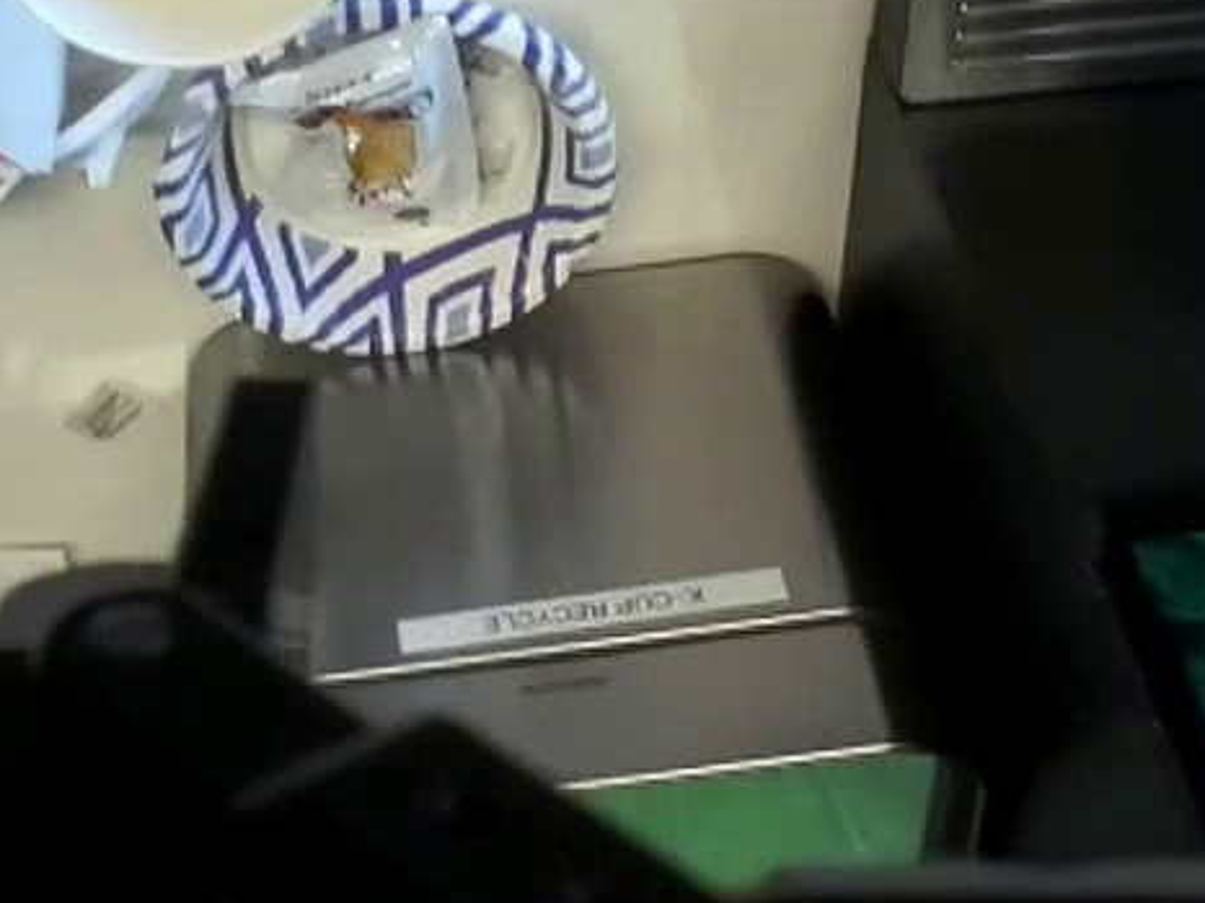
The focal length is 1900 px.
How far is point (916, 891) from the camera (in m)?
0.097
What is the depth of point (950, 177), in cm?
58.4
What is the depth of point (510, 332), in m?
0.679
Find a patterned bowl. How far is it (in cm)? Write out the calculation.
Location: (352, 298)
Edges: (156, 173), (614, 173)
Size in the image = 614 − 156 = 458 px
Actual size ≈ 14.9 cm
Depth = focal length × actual size ÷ size in the image = 1900 × 14.9 ÷ 458 = 61.8 cm
